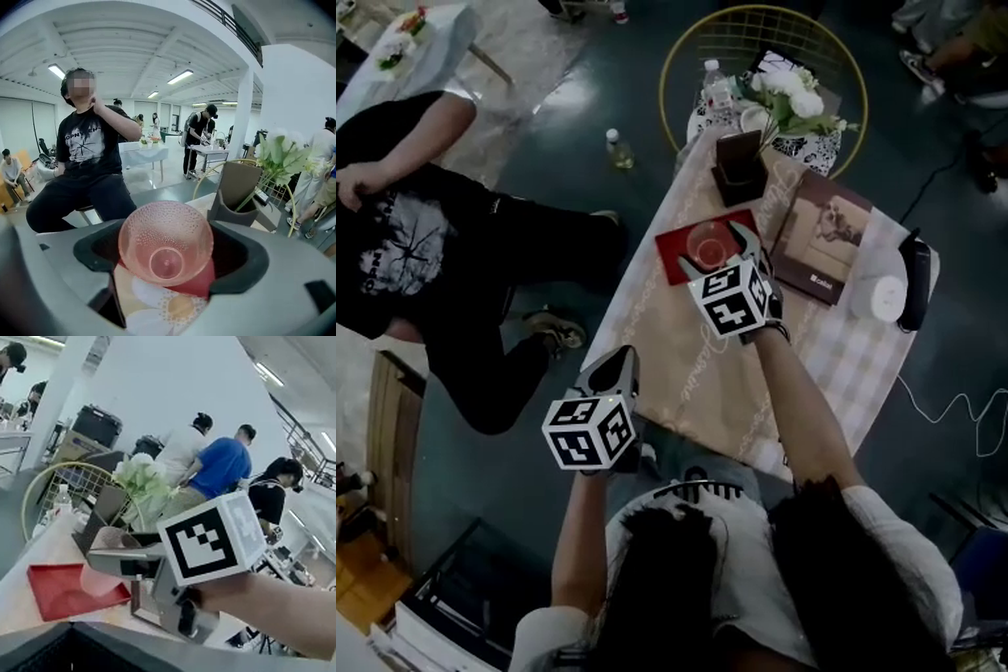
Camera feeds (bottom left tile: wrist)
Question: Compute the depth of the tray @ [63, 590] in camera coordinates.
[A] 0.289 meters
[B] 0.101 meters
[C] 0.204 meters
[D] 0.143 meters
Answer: A

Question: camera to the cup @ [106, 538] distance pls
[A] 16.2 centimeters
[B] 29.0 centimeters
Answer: B

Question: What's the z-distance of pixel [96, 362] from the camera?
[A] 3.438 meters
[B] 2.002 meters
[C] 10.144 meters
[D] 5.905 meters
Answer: A

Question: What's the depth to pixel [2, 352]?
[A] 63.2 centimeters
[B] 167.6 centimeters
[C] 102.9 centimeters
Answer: C

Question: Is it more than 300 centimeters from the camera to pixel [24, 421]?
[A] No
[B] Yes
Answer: A

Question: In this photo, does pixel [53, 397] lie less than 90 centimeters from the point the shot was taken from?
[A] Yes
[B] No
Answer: B

